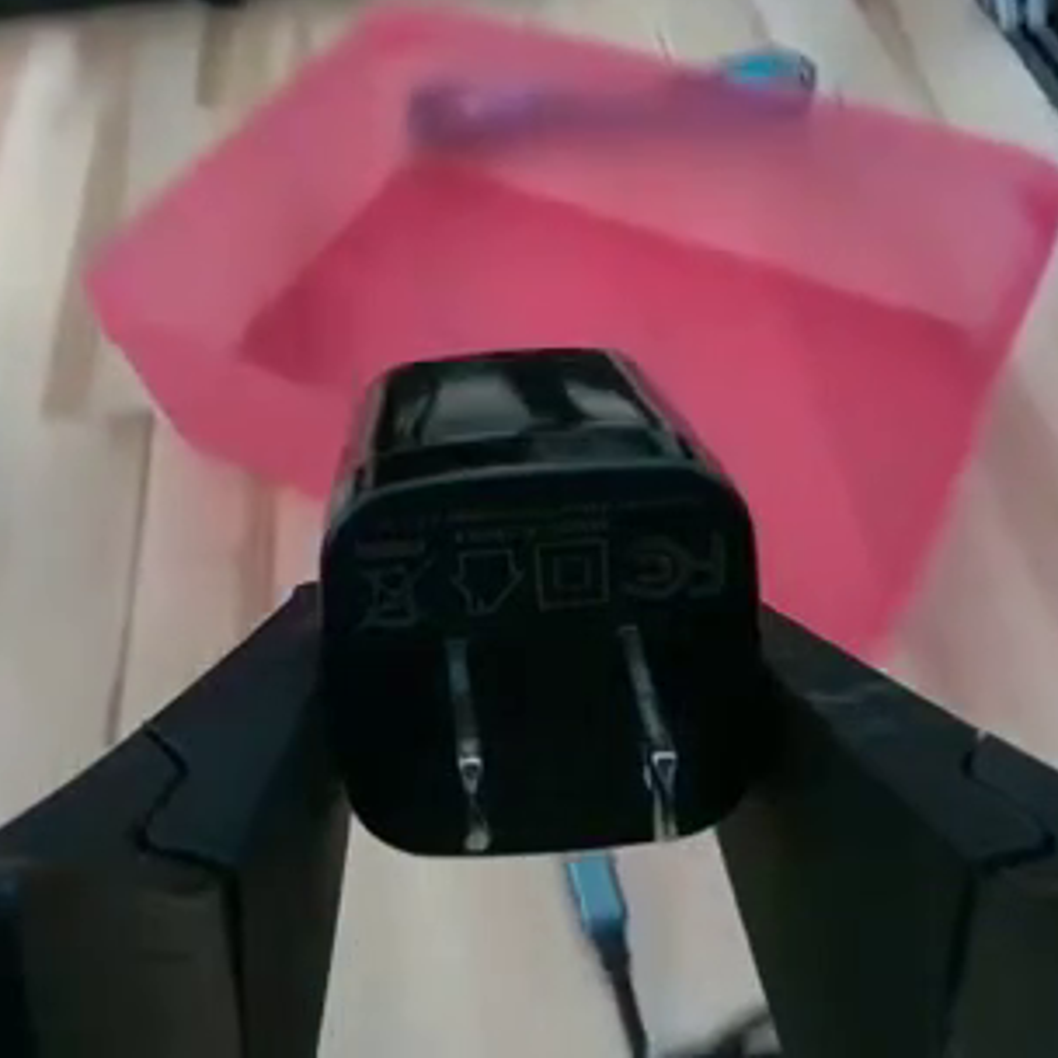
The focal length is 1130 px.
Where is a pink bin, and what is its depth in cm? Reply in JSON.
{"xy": [628, 297], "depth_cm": 41.1}
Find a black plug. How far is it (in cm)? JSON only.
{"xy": [530, 600], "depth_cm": 8.2}
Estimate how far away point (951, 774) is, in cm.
6.9
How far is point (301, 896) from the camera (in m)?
0.073
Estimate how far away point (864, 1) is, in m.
0.523
